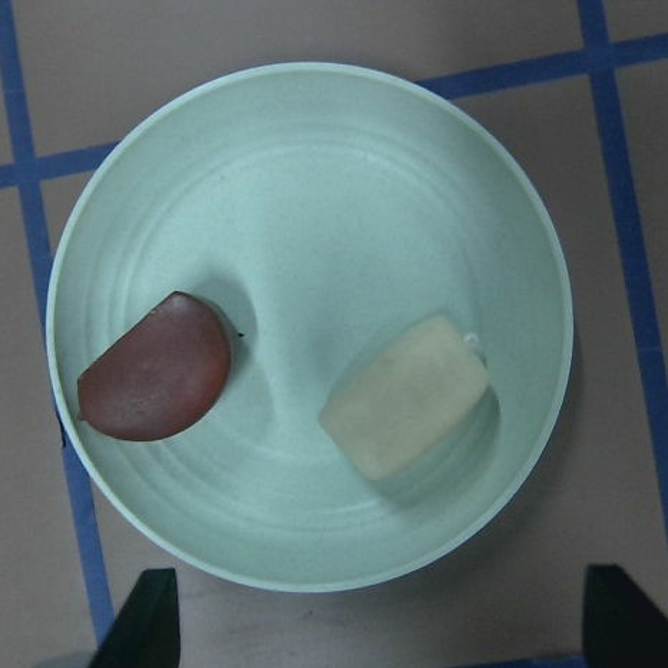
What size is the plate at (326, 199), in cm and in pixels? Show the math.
True size ~ 19.8 cm
Edge pixels: (310, 63), (310, 591)
Apparent size = 591 - 63 = 528 px
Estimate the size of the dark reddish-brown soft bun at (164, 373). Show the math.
True size ~ 5.9 cm
Edge pixels: (101, 432), (221, 322)
Apparent size = sqrt((221 - 101)**2 + (432 - 322)**2) = 163 px
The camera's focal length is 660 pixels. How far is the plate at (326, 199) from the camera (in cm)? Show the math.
Distance = focal length * true size / apparent size = 660 * 19.8 / 528 = 24.8 cm
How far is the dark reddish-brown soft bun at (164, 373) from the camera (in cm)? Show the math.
Distance = focal length * true size / apparent size = 660 * 5.9 / 163 = 23.9 cm
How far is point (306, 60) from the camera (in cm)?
27.2
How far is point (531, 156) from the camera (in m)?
0.265
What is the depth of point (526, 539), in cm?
26.8
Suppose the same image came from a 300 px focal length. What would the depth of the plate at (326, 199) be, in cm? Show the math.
Distance = focal length * true size / apparent size = 300 * 19.8 / 528 = 11.2 cm
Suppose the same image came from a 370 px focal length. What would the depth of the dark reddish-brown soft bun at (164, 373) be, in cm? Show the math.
Distance = focal length * true size / apparent size = 370 * 5.9 / 163 = 13.4 cm
